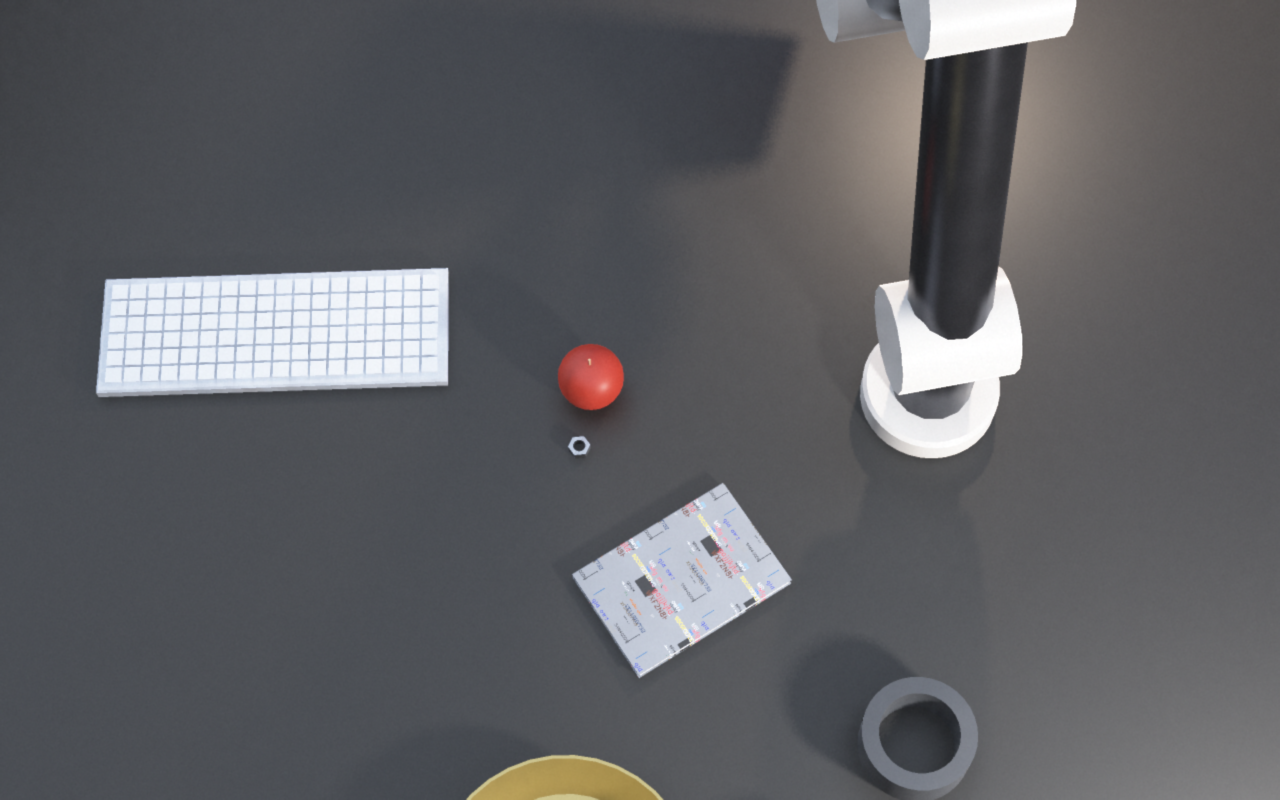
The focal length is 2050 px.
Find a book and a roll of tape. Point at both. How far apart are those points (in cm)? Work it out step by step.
Book: pixel (681, 579), depth ≈ 200.2 cm
Roll of tape: pixel (933, 702), depth ≈ 193.1 cm
Offset in the image plane ≈ 26.0 cm
Depth offset = 200.2 − 193.1 = 7.1 cm
Distance = √(offset in the image plane² + depth offset²) = √(26.0² + 7.1²) = 27.0 cm
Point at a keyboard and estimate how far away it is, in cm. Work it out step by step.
Pixel: (274, 332)
Opposite edges: (101, 338), (447, 326)
Size in the image = √((447 − 101)² + (338 − 326)²) = 346 px
True size ≈ 35.6 cm
Depth = focal length × true size / size in the image = 2050 × 35.6 / 346 = 210.9 cm
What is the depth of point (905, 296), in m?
1.91
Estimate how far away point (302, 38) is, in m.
2.27
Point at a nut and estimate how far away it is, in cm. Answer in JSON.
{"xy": [576, 442], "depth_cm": 206.9}
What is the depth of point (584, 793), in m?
1.92
